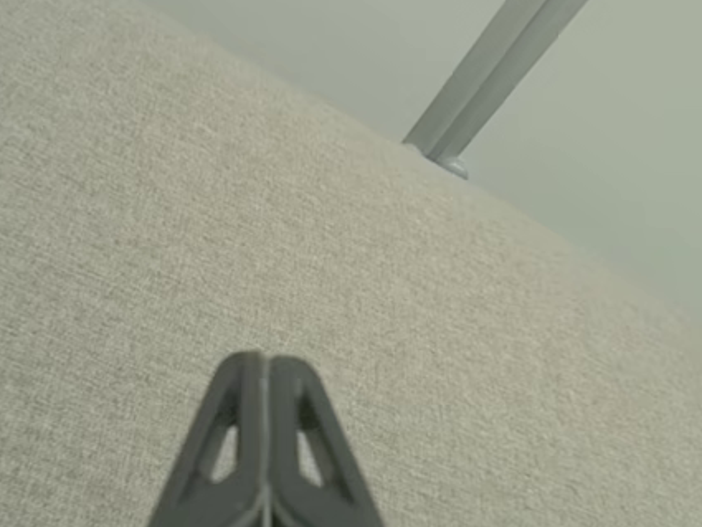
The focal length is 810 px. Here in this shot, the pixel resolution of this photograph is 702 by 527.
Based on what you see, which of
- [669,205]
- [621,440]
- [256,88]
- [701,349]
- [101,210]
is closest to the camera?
[101,210]

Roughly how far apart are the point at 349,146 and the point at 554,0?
0.40 m

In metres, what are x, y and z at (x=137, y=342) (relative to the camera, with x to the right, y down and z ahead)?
(-0.061, 0.023, 0.226)

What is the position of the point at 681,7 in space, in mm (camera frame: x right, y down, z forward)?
(278, -216, 747)

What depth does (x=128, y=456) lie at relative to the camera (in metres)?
0.20

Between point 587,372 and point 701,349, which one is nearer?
point 587,372

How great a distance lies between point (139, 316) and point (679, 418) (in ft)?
0.86

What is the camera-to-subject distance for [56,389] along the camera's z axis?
0.656 feet

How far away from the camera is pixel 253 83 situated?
0.40m

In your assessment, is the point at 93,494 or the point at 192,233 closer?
the point at 93,494

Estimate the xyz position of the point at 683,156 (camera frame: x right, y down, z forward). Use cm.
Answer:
(31.5, -10.1, 83.1)

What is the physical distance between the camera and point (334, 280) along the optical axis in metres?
0.30

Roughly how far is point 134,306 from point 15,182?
0.06m

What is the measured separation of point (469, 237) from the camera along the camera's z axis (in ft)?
1.33

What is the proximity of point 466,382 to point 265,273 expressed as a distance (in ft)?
0.28

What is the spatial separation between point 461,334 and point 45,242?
0.545 feet

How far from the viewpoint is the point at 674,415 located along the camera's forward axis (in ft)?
1.25

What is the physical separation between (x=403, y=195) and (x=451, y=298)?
0.247 ft

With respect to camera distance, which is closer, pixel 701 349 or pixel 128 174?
pixel 128 174

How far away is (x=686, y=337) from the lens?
471 millimetres

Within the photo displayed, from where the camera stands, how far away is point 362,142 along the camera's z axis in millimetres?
427

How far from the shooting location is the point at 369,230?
0.35 meters

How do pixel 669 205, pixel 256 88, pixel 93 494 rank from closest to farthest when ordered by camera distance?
pixel 93 494, pixel 256 88, pixel 669 205
